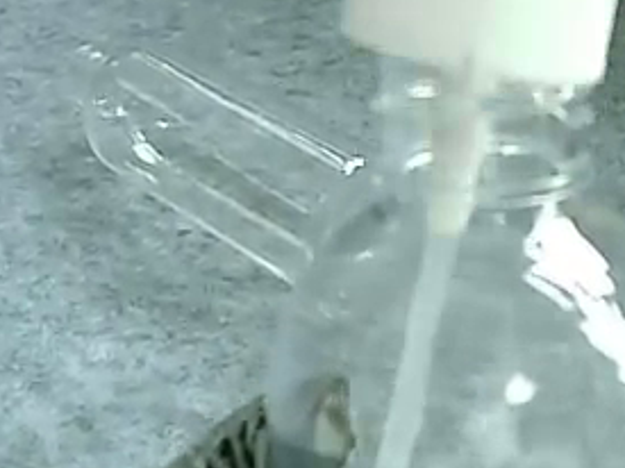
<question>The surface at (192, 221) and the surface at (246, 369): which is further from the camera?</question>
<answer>The surface at (192, 221).</answer>
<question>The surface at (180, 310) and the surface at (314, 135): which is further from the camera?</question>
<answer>The surface at (314, 135).</answer>
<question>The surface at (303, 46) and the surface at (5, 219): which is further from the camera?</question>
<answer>The surface at (303, 46).</answer>
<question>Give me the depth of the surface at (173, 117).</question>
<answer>34.1 centimetres.</answer>
